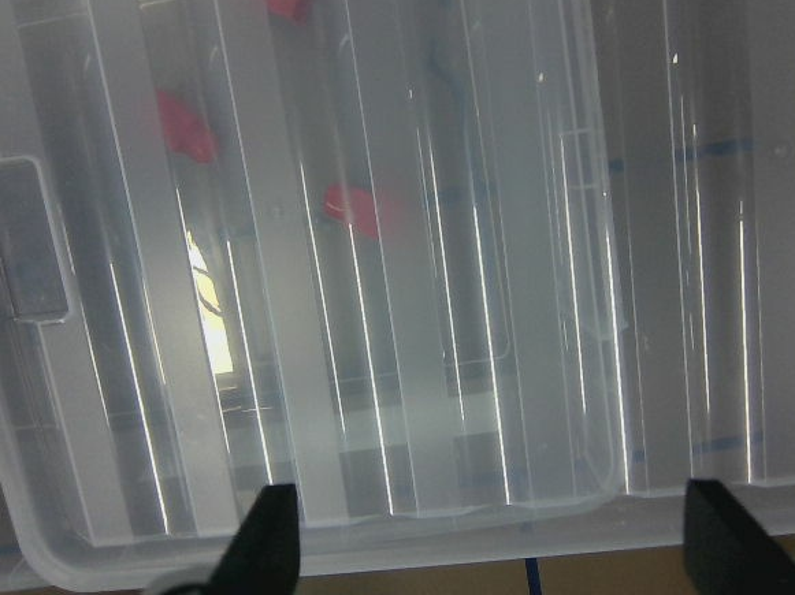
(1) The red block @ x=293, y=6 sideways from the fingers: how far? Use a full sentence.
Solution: The sideways correction needed to align the end effector with the red block @ x=293, y=6 is 10.3cm to the left.
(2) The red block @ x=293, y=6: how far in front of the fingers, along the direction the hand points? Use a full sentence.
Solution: The axial distance from the jaws to the red block @ x=293, y=6 is 24.5cm.
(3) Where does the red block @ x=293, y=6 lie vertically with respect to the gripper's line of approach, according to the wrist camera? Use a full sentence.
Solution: For the arm to point straight at the red block @ x=293, y=6, its up/down shift in the gripper's own frame is 19.6cm up.
